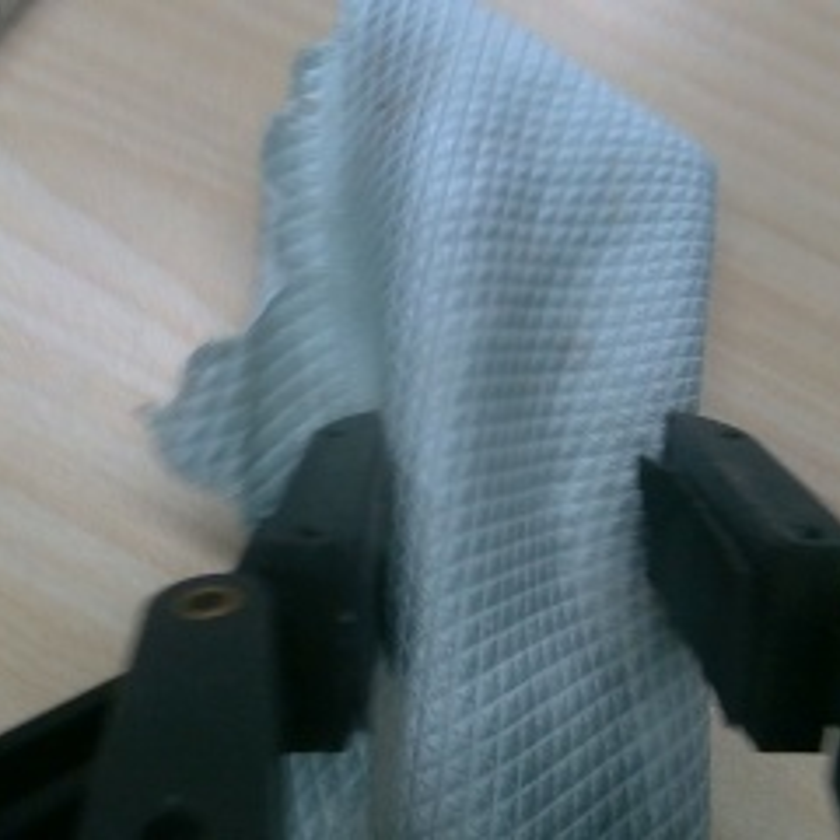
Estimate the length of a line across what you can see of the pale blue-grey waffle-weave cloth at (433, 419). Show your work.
True size ≈ 7.5 cm
Opposite edges: (148, 417), (663, 422)
Size in pixels = √((663 - 148)² + (422 - 417)²) = 515 px
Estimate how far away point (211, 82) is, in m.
0.139
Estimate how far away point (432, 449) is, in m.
0.086
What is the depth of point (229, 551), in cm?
11.1
